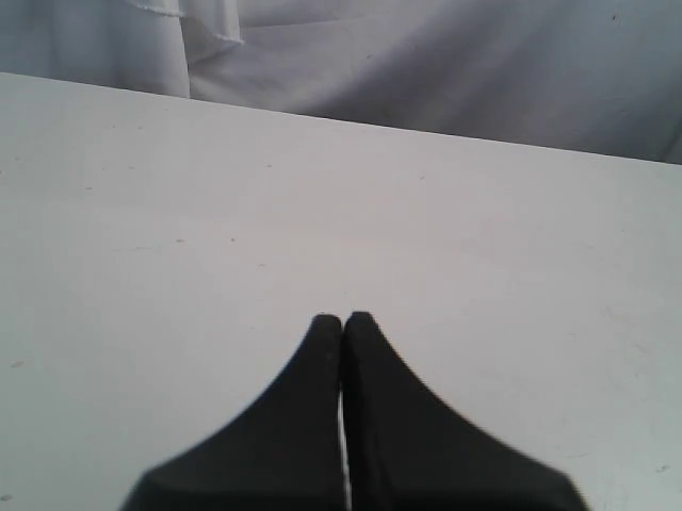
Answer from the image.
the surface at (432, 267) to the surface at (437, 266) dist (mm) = 5
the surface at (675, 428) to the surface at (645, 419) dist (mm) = 18
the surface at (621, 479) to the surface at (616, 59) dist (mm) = 695
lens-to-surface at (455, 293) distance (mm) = 411
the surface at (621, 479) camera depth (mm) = 296
